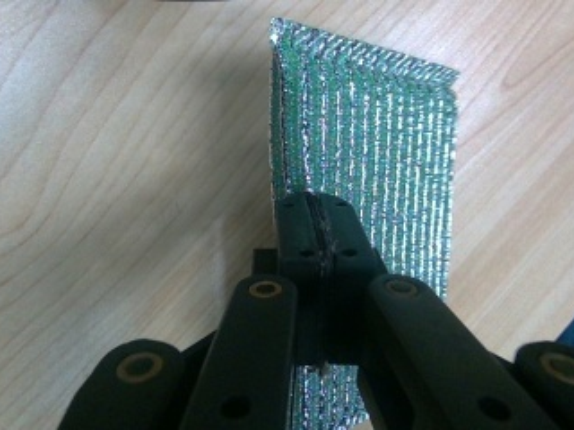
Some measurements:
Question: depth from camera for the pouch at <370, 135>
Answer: 132 mm.

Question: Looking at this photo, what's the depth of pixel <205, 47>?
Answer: 131 mm.

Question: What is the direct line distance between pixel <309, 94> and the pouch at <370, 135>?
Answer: 26 mm.

